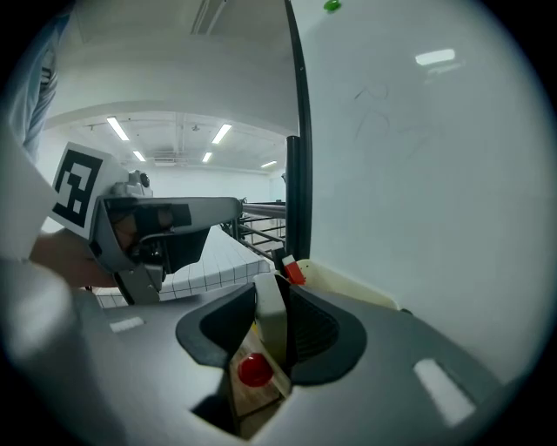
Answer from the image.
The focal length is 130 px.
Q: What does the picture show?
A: A wide-angle view of black gripper fingers holding a pale object beside a whiteboard, with another gripper device bearing a black-and-white square marker on the left in a bright white room.
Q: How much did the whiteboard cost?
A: The photo can't tell me its price.
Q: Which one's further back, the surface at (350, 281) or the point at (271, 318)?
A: the surface at (350, 281)
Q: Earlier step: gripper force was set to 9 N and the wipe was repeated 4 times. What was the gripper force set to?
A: 9 N
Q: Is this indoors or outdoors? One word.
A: Indoors
